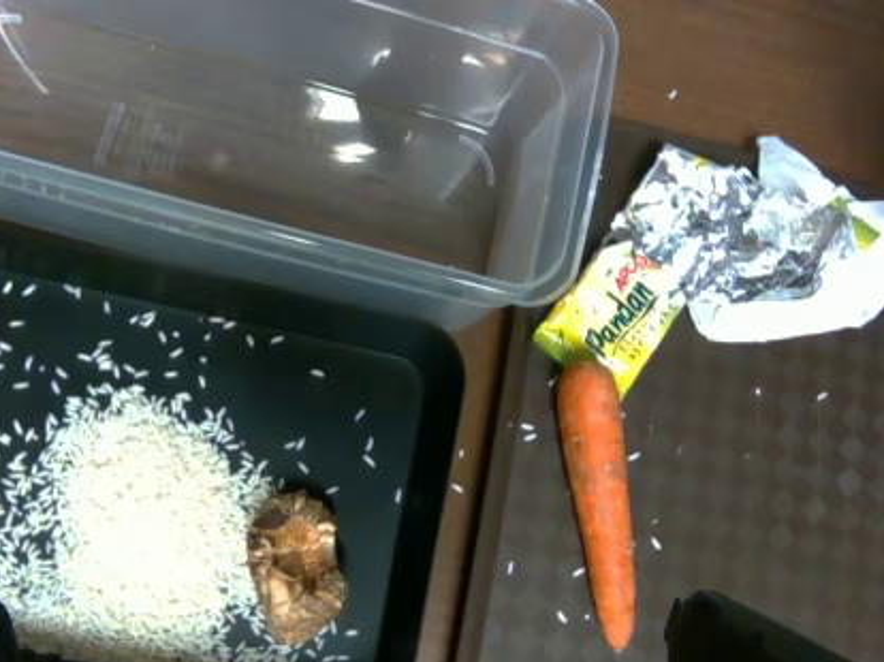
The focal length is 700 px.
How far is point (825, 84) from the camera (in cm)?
39.5
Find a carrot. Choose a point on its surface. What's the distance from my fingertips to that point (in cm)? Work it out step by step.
Where the fingertips would meet: pixel (337, 630), depth: about 9.5 cm
Carrot: pixel (588, 396), depth: about 32.1 cm
Forward = object depth - fingertip depth = 32.1 - 9.5 = 22.6 cm
Right of the fingertips: about 11.4 cm
Down from the fingertips: about -2.9 cm
Straight-line distance = sqrt(forward^2 + right^2 + down^2) = sqrt(22.6^2 + 11.4^2 + (-2.9)^2) = 25.5 cm
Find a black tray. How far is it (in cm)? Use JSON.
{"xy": [389, 359], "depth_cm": 34.2}
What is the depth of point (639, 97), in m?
0.382
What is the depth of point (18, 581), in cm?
31.1
